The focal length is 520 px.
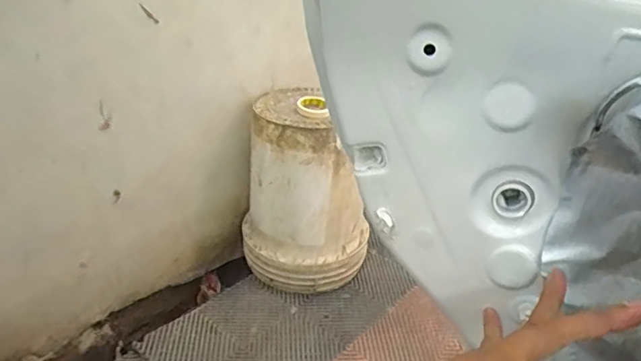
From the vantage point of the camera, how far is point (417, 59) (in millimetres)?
358

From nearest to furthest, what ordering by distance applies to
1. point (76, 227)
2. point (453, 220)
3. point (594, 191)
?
1. point (594, 191)
2. point (453, 220)
3. point (76, 227)

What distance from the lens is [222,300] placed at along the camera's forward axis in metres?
1.521

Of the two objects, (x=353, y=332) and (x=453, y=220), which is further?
(x=353, y=332)

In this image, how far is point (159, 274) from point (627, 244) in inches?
51.07

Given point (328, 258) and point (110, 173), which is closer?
point (110, 173)

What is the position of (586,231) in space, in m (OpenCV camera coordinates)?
(0.199, 0.038, 0.389)

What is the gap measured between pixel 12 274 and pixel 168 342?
40.4cm

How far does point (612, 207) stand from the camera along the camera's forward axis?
0.377m

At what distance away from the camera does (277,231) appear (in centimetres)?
152.5

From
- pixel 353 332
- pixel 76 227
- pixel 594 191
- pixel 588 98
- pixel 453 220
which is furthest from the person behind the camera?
pixel 353 332

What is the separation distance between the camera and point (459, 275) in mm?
444

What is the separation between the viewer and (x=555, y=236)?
0.395 metres

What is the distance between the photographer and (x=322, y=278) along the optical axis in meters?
1.527

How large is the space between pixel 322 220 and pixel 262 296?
0.966 feet

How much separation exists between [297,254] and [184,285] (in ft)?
1.261

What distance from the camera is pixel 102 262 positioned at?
1.329m

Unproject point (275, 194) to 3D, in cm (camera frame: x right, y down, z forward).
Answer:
(-12.8, 4.1, 145.5)

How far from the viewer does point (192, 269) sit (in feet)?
5.152

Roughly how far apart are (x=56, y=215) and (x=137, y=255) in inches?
9.59

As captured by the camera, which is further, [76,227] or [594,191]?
[76,227]

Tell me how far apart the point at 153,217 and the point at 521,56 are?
1.252m

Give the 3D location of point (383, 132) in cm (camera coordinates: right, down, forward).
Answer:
(4.9, -3.7, 40.2)
